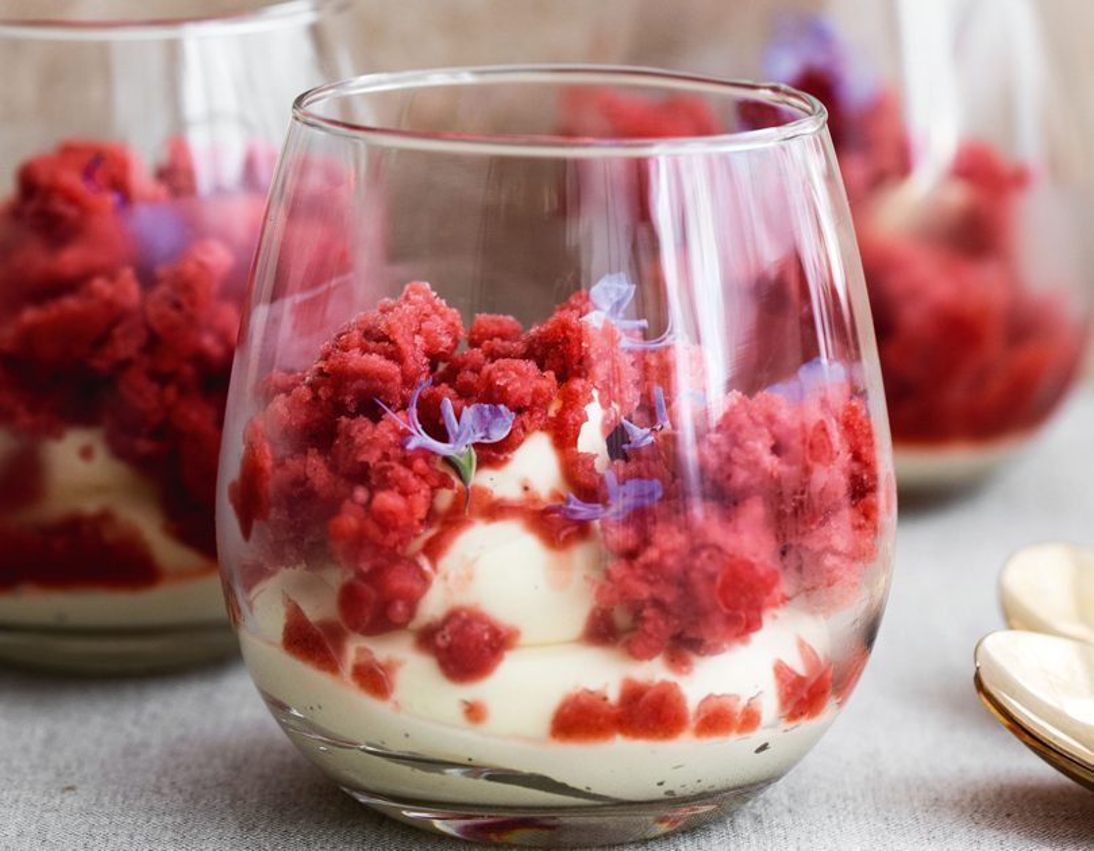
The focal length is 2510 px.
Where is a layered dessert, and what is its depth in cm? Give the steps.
Pixel: (550, 555)
Edges: (220, 539), (879, 572)
Apparent size = sqrt((879 - 220)**2 + (572 - 539)**2) = 660 px
Physical size ~ 8.8 cm
Depth = focal length * physical size / apparent size = 2510 * 8.8 / 660 = 33.5 cm
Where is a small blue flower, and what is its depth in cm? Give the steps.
Pixel: (457, 430)
Edges: (376, 403), (503, 439)
Apparent size = sqrt((503 - 376)**2 + (439 - 403)**2) = 132 px
Physical size ~ 1.7 cm
Depth = focal length * physical size / apparent size = 2510 * 1.7 / 132 = 32.3 cm
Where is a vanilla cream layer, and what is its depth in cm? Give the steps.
Pixel: (507, 751)
Edges: (255, 682), (798, 759)
Apparent size = sqrt((798 - 255)**2 + (759 - 682)**2) = 548 px
Physical size ~ 7.5 cm
Depth = focal length * physical size / apparent size = 2510 * 7.5 / 548 = 34.4 cm
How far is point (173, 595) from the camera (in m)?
0.415
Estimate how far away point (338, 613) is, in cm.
34.0
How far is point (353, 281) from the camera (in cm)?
35.3
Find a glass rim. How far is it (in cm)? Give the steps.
Pixel: (553, 142)
Edges: (293, 106), (824, 114)
Apparent size = sqrt((824 - 293)**2 + (114 - 106)**2) = 531 px
Physical size ~ 7.5 cm
Depth = focal length * physical size / apparent size = 2510 * 7.5 / 531 = 35.5 cm
